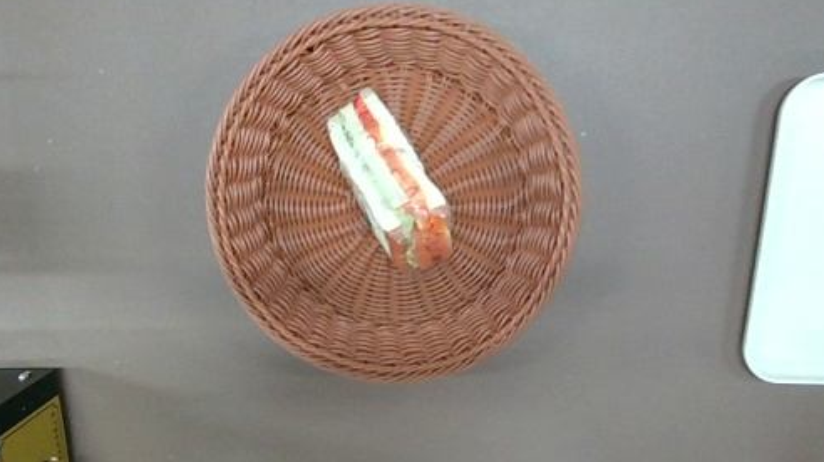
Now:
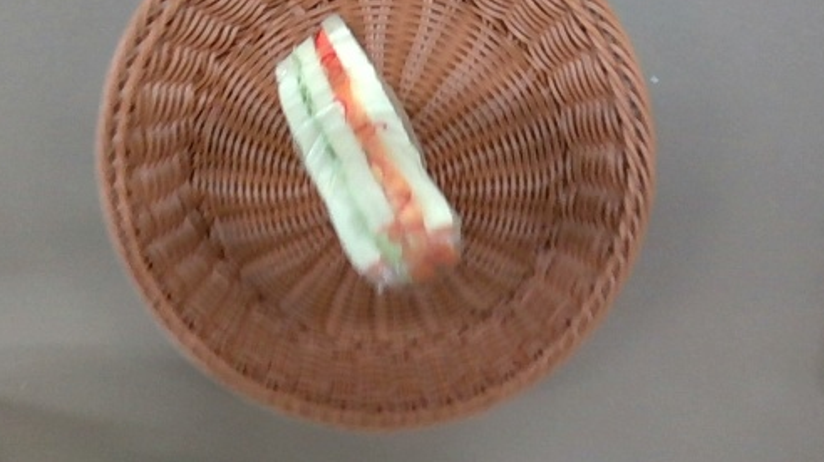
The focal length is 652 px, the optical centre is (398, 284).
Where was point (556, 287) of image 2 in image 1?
[520, 275]
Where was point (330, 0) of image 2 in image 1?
[365, 79]
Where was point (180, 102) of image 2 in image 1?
[260, 144]
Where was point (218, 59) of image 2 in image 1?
[288, 116]
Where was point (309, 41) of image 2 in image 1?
[349, 104]
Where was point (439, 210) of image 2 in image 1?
[437, 196]
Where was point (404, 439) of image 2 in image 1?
[409, 407]
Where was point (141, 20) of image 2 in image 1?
[245, 86]
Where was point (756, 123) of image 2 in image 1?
[655, 163]
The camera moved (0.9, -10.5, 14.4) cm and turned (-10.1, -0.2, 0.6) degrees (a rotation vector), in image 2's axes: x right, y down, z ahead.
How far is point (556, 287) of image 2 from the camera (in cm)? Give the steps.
In image 1: (520, 275)
Lens distortion: small
Corrected for the turn = (520, 275) rotated by (10.1, 0.2, -0.6) degrees = (524, 157)
Shift in y = 157 - 287 = -130 px
Pixels from centre = 157 - 284 = -127 px
Depth = (focal length × move down - pixels from centre × move ahead) / shift = (652 × (-10.5) - (-127) × 14.4) / (-130) = (-6846 - (-1828.8)) / (-130) = -5017.2 / (-130) = 38.6 cm
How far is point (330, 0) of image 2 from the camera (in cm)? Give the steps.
In image 1: (365, 79)
Lens distortion: small
Corrected for the turn = (365, 79) rotated by (10.1, 0.2, -0.6) degrees = (362, -56)
Shift in y = -56 - 0 = -56 px
Pixels from centre = -56 - 284 = -340 px
Depth = (focal length × move down - pixels from centre × move ahead) / shift = (652 × (-10.5) - (-340) × 14.4) / (-56) = (-6846 - (-4896)) / (-56) = -1950 / (-56) = 34.8 cm
